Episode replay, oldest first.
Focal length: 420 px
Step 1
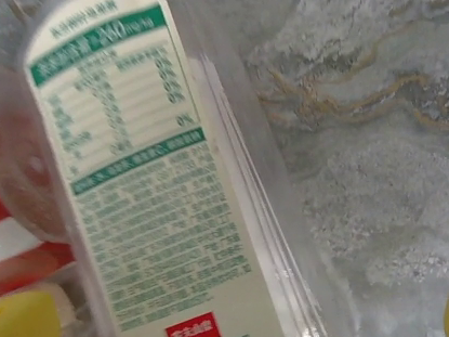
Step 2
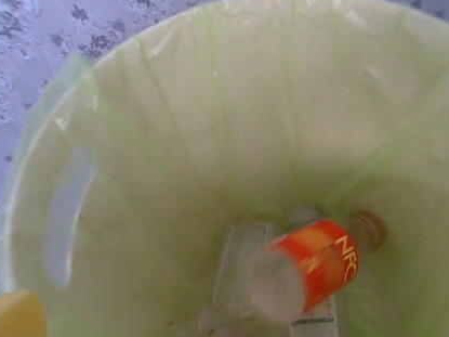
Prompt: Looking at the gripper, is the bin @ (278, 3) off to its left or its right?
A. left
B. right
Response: B.

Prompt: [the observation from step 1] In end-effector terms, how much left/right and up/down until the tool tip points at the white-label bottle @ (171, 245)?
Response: Left: 0.7 inches, up: 0.3 inches.

